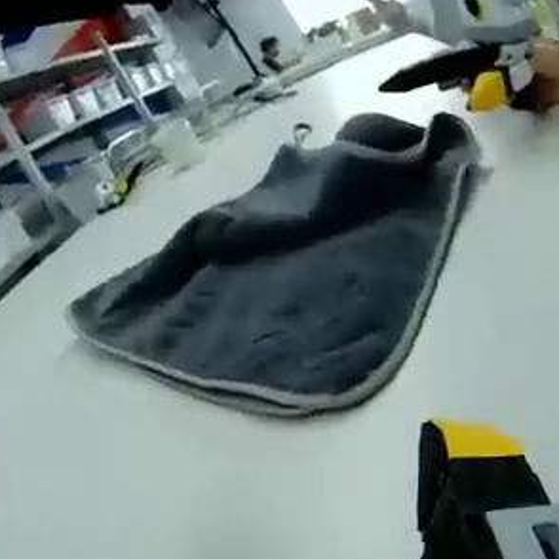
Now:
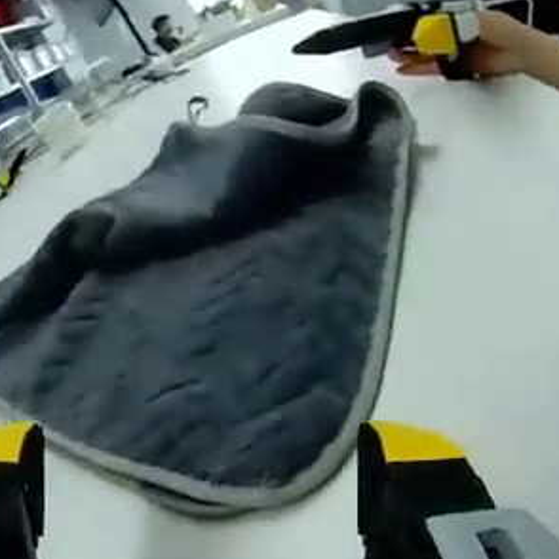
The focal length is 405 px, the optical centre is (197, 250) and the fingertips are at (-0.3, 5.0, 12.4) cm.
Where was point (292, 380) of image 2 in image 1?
[352, 329]
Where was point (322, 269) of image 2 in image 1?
[385, 259]
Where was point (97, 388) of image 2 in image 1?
[211, 338]
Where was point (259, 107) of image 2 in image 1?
[351, 134]
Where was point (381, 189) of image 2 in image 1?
[438, 204]
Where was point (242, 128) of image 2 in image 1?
[336, 152]
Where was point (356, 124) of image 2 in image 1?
[425, 149]
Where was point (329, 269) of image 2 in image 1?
[390, 259]
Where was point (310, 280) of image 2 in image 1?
[375, 266]
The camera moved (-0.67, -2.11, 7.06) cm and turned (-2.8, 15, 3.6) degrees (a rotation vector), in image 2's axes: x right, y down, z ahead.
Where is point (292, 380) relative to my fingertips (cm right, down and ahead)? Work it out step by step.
Match in image 1: (352, 329)
Lens distortion: large, but it has little effect on this depth
Without the rotation = (352, 329) rotated by (2.8, -15, -3.6) degrees = (242, 298)
Parallax in y = 298 - 380 = -82 px
Pixels from centre = 298 - 250 = 48 px
Depth = (focal length * move down - pixels from centre * move ahead) / parallax = (405 * (-2.11) - 48 * 7.06) / (-82) = (-854.55 - 338.88) / (-82) = -1193.43 / (-82) = 14.6 cm
Right of the camera ~ 3.6 cm
Down from the camera ~ 4.9 cm
From the fingertips = (right, down, depth) - fingertips = (3.6, 4.9, 14.6) - (-0.3, 5.0, 12.4) = (3.9, -0.1, 2.2) cm
Between the fingers? no
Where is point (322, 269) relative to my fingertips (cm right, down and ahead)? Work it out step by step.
Match in image 1: (385, 259)
Lens distortion: too large to triangulate
Depth ~ 18.6 cm
Right of the camera ~ 5.9 cm
Down from the camera ~ 0.9 cm
From the fingertips = (right, down, depth) - fingertips = (5.9, 0.9, 18.6) - (-0.3, 5.0, 12.4) = (6.2, -4.1, 6.2) cm
Between the fingers? no
